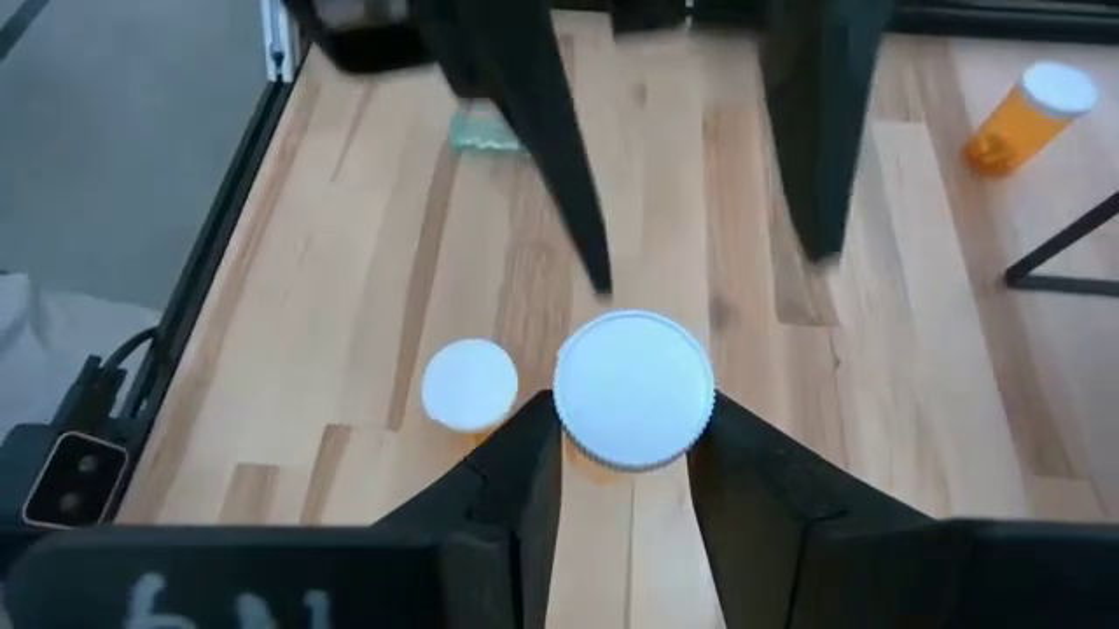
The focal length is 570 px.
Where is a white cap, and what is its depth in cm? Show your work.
Position in the image: (635, 378)
Edge pixels: (576, 332), (690, 446)
Size in the image = sqrt((690 - 576)^2 + (446 - 332)^2) = 161 px
Real size ≈ 2.6 cm
Distance = focal length * real size / size in the image = 570 * 2.6 / 161 = 9.2 cm
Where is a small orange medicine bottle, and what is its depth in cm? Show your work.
Position in the image: (1051, 96)
Edge pixels: (1005, 97), (1048, 140)
Size in the image = sqrt((1048 - 1005)^2 + (140 - 97)^2) = 61 px
Real size ≈ 4.0 cm
Distance = focal length * real size / size in the image = 570 * 4.0 / 61 = 37.4 cm
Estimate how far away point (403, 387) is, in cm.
33.4
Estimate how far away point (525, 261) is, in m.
0.374
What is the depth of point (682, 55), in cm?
46.5
